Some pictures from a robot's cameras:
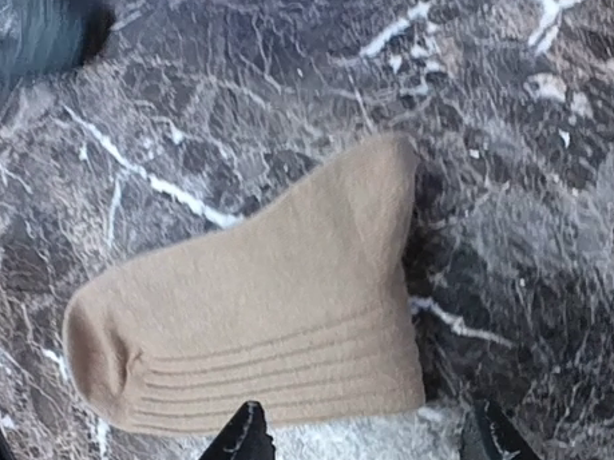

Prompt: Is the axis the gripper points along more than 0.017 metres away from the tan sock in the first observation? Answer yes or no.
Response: Yes

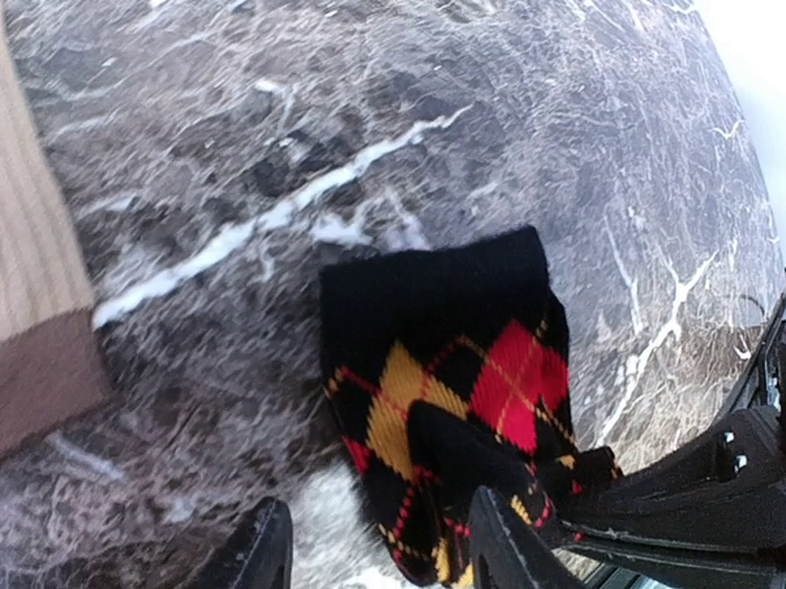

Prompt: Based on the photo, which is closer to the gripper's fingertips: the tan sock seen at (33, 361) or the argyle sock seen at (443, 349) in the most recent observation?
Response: The argyle sock

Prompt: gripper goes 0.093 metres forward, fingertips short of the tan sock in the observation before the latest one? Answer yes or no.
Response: No

